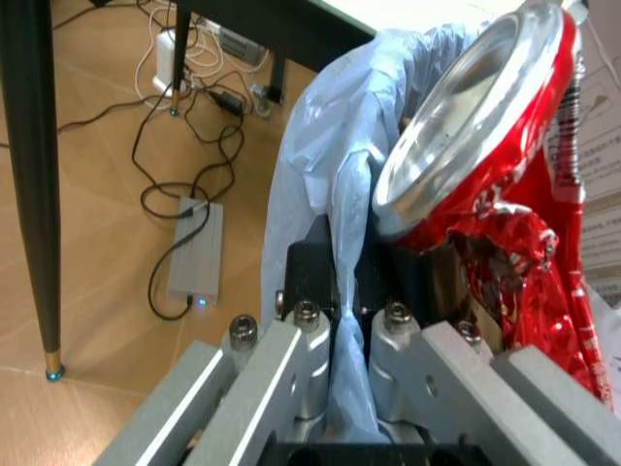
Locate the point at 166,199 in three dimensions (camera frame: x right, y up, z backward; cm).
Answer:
(-44.6, 8.7, -99.2)

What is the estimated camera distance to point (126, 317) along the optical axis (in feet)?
2.600

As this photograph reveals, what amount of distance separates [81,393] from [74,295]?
0.628ft

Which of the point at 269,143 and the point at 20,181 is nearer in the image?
the point at 20,181

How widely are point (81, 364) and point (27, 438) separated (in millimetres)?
128

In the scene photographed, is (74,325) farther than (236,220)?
No

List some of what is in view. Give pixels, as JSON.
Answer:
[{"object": "crushed red can", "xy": [485, 135]}]

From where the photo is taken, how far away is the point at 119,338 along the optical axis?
2.512ft

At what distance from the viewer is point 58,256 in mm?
502

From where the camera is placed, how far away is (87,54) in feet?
3.786

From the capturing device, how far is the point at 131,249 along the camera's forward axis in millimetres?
877

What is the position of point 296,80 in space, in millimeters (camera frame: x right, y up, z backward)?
(-53, 587, -1569)

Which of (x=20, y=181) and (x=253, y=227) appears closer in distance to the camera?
(x=20, y=181)

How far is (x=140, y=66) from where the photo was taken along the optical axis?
4.016 feet

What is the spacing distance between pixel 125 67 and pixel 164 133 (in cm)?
29.2

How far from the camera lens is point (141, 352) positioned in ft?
2.513

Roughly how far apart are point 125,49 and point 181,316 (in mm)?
909

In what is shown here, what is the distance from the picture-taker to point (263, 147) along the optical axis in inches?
49.78
